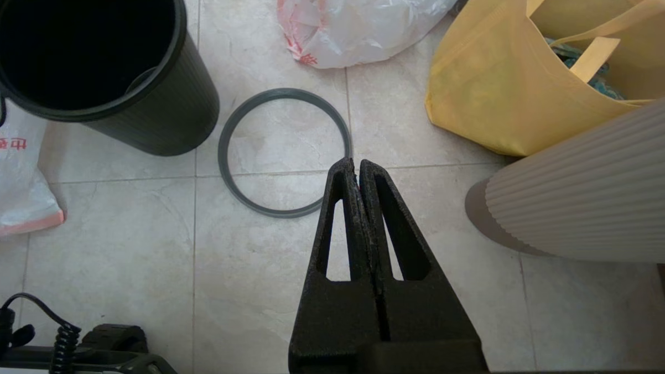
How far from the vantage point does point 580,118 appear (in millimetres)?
430

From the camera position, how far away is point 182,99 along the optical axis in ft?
1.706

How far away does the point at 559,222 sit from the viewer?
17.86 inches

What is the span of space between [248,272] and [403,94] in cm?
45.9

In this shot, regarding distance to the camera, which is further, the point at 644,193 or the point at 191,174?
the point at 191,174

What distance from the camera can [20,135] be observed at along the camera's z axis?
60.1cm

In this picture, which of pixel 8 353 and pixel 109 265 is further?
pixel 109 265

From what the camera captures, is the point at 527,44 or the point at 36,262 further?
the point at 36,262

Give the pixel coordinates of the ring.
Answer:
(223, 153)

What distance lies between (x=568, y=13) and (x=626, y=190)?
270 millimetres

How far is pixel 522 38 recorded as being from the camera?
1.407 ft

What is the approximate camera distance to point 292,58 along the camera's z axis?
0.726m

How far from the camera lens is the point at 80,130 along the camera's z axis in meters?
0.690

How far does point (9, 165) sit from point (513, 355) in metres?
0.926

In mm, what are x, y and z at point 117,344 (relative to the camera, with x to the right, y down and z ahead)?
(-317, 233, 519)

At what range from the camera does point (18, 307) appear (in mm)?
628

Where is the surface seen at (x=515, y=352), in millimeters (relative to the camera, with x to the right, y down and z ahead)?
(324, 294, 636)

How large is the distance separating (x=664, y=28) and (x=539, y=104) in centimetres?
15.0
